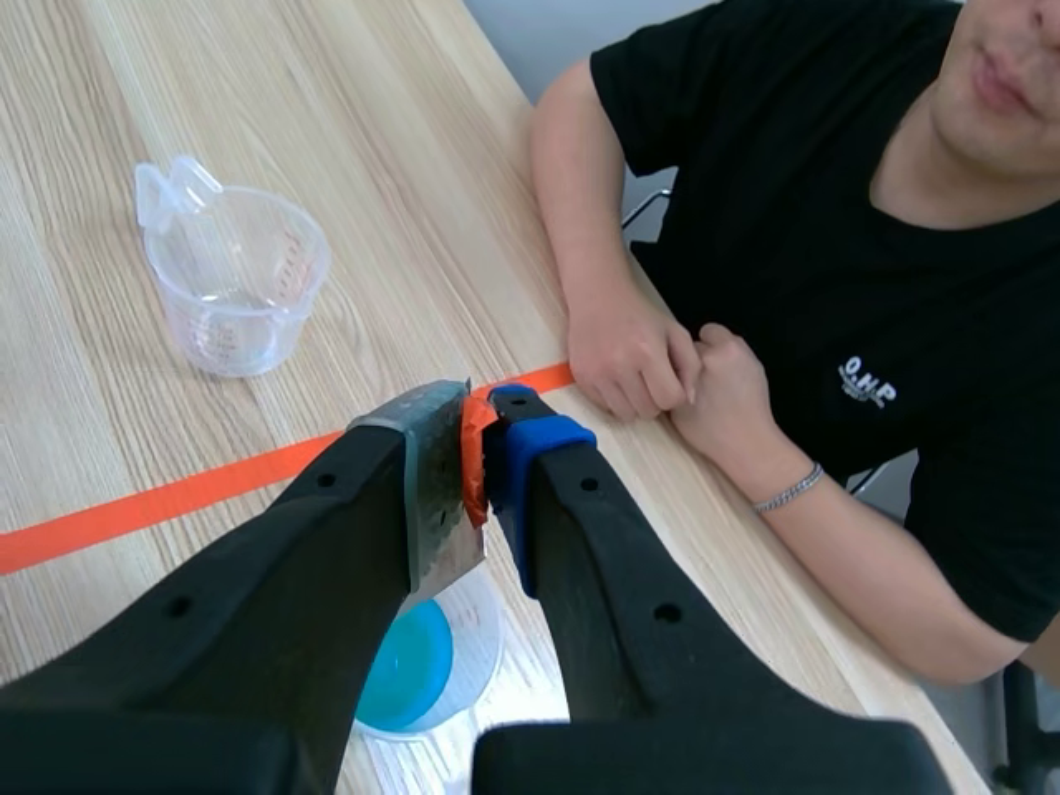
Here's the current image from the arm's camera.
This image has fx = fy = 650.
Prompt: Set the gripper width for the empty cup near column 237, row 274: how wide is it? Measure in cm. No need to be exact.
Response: I'd estimate 9 cm.

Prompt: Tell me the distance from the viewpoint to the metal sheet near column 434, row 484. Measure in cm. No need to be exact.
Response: Estimated at 11 cm.

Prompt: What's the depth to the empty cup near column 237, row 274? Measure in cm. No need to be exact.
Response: The empty cup near column 237, row 274 sits about 42 cm away.

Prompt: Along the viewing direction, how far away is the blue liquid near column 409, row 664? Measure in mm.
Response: It's roughly 354 mm from the lens.

